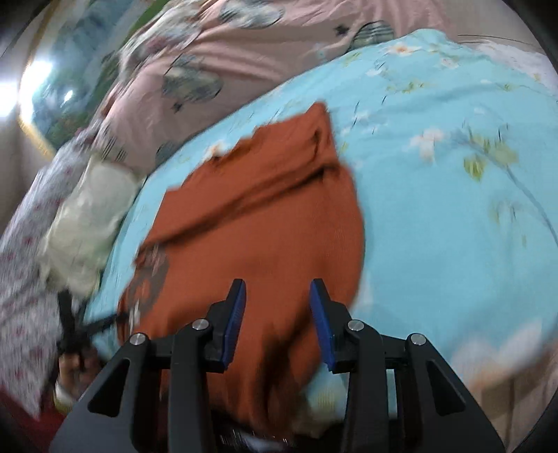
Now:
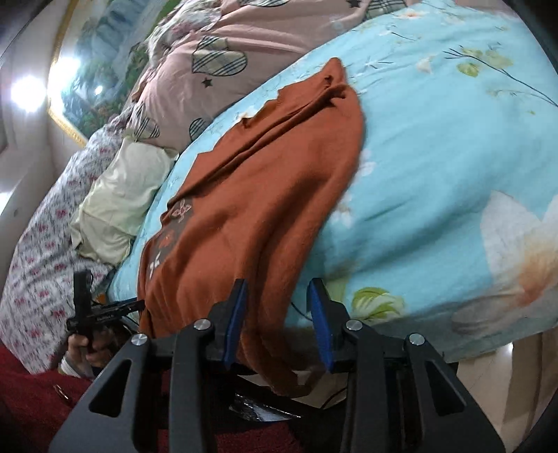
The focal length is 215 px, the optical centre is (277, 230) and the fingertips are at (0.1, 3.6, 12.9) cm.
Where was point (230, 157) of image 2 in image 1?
[207, 216]
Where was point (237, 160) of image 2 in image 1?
[216, 222]
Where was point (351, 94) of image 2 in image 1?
[344, 175]
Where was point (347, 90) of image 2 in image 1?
[341, 168]
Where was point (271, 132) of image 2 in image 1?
[254, 198]
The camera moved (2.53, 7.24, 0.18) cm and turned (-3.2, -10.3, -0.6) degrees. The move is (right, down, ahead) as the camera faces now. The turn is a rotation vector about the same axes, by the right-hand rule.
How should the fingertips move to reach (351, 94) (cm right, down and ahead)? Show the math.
Same point in image 1: (344, 175)
Lens distortion: too large to triangulate
Depth by eye ~ 15.9 cm
Right of the camera ~ 6.7 cm
Down from the camera ~ -12.3 cm
Offset = (right, down, depth) - fingertips = (6.7, -12.3, 15.9) - (0.1, 3.6, 12.9) = (6.6, -15.9, 3.0) cm
If I closed now, would that point be between the fingertips? no
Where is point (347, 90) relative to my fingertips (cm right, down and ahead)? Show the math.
Same point in image 1: (341, 168)
Lens distortion: too large to triangulate
Depth by eye ~ 16.6 cm
Right of the camera ~ 6.7 cm
Down from the camera ~ -13.5 cm
Offset = (right, down, depth) - fingertips = (6.7, -13.5, 16.6) - (0.1, 3.6, 12.9) = (6.6, -17.1, 3.7) cm
If I closed now, would that point be between the fingertips? no
